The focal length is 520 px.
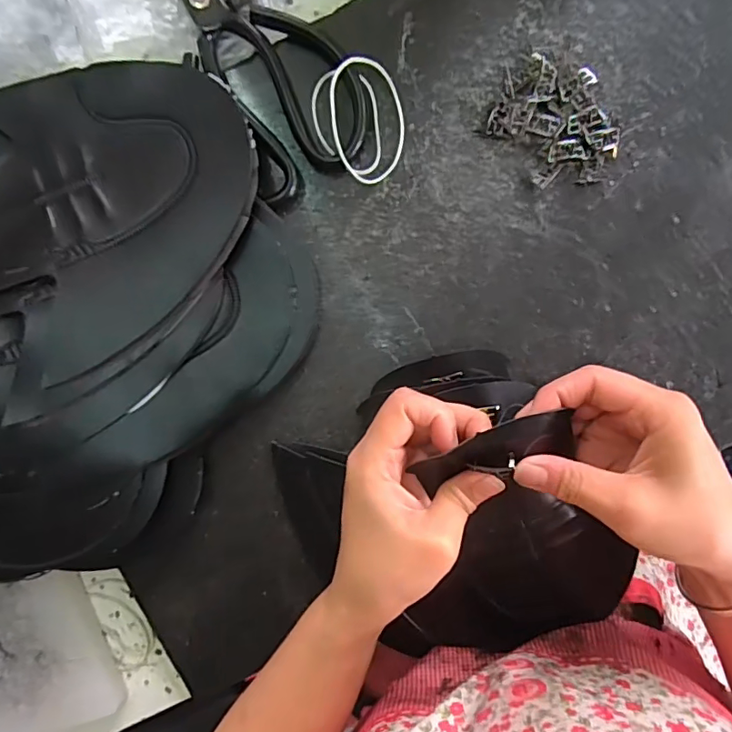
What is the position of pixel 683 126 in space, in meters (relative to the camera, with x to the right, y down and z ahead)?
(0.192, -0.142, 0.314)

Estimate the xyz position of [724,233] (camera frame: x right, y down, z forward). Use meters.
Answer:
(0.222, -0.080, 0.314)

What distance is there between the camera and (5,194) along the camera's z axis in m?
0.312

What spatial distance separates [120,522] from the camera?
30.8cm

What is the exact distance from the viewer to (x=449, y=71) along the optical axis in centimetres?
32.6

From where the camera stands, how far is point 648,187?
0.317m

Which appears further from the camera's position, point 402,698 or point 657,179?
point 657,179

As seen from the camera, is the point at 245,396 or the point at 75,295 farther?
the point at 245,396

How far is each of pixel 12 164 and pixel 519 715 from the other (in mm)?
387

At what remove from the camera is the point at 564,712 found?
0.196m

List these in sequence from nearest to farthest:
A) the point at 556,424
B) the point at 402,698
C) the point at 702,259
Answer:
the point at 556,424, the point at 402,698, the point at 702,259

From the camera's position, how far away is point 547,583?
0.289 m

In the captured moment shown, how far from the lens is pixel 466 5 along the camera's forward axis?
32.3cm

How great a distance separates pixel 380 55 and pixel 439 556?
0.285 meters

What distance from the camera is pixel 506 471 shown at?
23.8 centimetres

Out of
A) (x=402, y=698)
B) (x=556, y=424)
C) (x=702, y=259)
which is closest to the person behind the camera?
(x=556, y=424)

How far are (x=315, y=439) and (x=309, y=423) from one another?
1.1 centimetres

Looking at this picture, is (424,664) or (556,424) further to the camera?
(424,664)

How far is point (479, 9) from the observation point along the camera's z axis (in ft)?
1.056

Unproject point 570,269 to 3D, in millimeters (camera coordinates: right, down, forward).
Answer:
(128, -58, 321)

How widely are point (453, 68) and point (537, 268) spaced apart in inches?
5.03

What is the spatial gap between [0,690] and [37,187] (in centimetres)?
32.0

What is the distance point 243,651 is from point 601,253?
1.148ft
